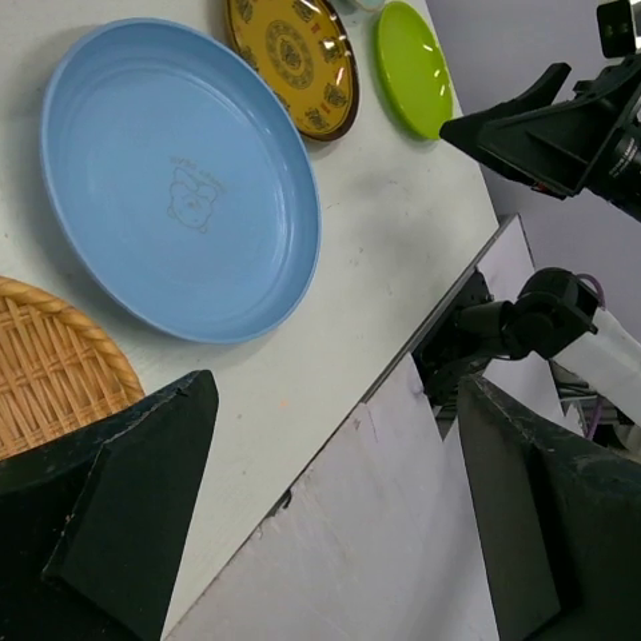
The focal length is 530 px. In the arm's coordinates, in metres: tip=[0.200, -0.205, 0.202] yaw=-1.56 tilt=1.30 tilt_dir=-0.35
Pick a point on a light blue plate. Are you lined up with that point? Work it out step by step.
Light blue plate: pixel (178, 172)
Going straight down, the gripper lands at: (63, 409)
Error right in the picture ≈ 0.057 m
Error up in the picture ≈ 0.156 m
Picture right, in the arm's axes = (cos(yaw), sin(yaw)) = (cos(-1.56), sin(-1.56)) = (0.011, -1.000)
Picture up, in the arm's axes = (-sin(yaw), cos(yaw)) = (1.000, 0.011)
Move = error right × picture right + error up × picture up = 0.057 × (0.011, -1.000) + 0.156 × (1.000, 0.011) = (0.157, -0.055) m
Goal = tip + move = (0.200, -0.205) + (0.157, -0.055) = (0.357, -0.260) m
Length of the move = √(0.157² + (-0.055)²) = 0.166 m
Lined up (within 0.02 m)? 0.166 ≥ 0.02, so no
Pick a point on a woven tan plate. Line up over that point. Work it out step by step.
Woven tan plate: pixel (30, 370)
Going straight down, the gripper lands at: (63, 409)
Error right in the picture ≈ -0.018 m
Error up in the picture ≈ 0.017 m
Picture right, in the arm's axes = (cos(yaw), sin(yaw)) = (cos(-1.56), sin(-1.56)) = (0.011, -1.000)
Picture up, in the arm's axes = (-sin(yaw), cos(yaw)) = (1.000, 0.011)
Move = error right × picture right + error up × picture up = -0.018 × (0.011, -1.000) + 0.017 × (1.000, 0.011) = (0.017, 0.018) m
Goal = tip + move = (0.200, -0.205) + (0.017, 0.018) = (0.217, -0.187) m
Length of the move = √(0.017² + 0.018²) = 0.025 m
Lined up before the move (within 0.02 m)? 0.025 ≥ 0.02, so no
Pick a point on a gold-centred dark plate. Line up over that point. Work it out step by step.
Gold-centred dark plate: pixel (293, 40)
Going straight down, the gripper lands at: (63, 409)
Error right in the picture ≈ 0.145 m
Error up in the picture ≈ 0.317 m
Picture right, in the arm's axes = (cos(yaw), sin(yaw)) = (cos(-1.56), sin(-1.56)) = (0.011, -1.000)
Picture up, in the arm's axes = (-sin(yaw), cos(yaw)) = (1.000, 0.011)
Move = error right × picture right + error up × picture up = 0.145 × (0.011, -1.000) + 0.317 × (1.000, 0.011) = (0.319, -0.142) m
Goal = tip + move = (0.200, -0.205) + (0.319, -0.142) = (0.519, -0.347) m
Length of the move = √(0.319² + (-0.142)²) = 0.349 m
Lined up before the move (within 0.02 m)? 0.349 ≥ 0.02, so no
